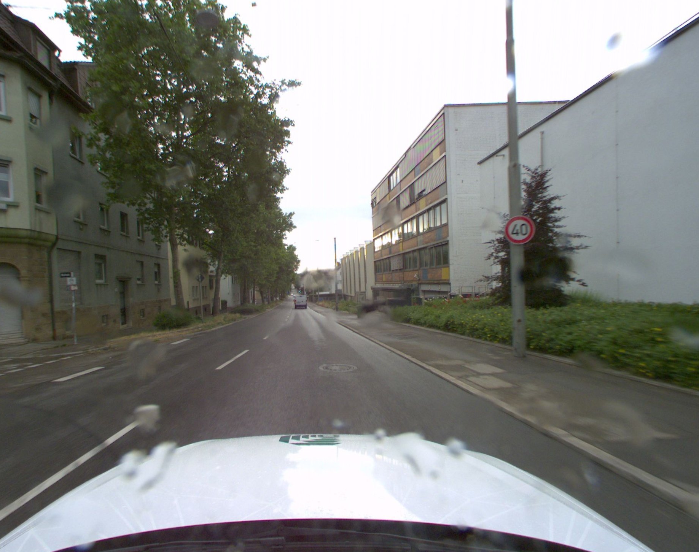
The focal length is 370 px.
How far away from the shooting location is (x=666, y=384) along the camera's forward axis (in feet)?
19.0

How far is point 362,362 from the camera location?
845 centimetres

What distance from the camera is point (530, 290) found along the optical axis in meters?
14.0

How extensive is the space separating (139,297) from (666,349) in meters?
26.3

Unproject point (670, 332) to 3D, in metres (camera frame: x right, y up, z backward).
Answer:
(4.70, -0.84, -6.08)

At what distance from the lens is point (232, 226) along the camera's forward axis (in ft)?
70.1

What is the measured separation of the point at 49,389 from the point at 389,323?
592 inches

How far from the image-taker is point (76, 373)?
7697 mm

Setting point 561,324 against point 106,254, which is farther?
point 106,254

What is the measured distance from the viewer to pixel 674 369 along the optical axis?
5.87m

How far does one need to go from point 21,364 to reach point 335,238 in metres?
34.2

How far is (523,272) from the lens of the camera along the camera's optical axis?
46.6 ft

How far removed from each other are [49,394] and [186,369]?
2531 millimetres

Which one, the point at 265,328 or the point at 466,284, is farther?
the point at 466,284

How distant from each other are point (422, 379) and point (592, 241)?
533 inches

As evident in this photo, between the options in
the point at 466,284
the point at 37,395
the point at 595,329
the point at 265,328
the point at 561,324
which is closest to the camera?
the point at 37,395

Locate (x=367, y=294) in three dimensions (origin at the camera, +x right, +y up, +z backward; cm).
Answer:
(266, -313, -6394)

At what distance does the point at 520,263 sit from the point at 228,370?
35.6 ft

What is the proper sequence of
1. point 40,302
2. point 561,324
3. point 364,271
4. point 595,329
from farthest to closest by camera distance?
point 364,271 > point 40,302 > point 561,324 > point 595,329

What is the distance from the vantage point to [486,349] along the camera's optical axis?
9409 millimetres

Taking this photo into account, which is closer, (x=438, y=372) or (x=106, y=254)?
(x=438, y=372)

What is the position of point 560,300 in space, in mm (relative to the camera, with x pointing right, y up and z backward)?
(7236, -867, -13862)

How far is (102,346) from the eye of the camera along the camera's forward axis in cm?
1197
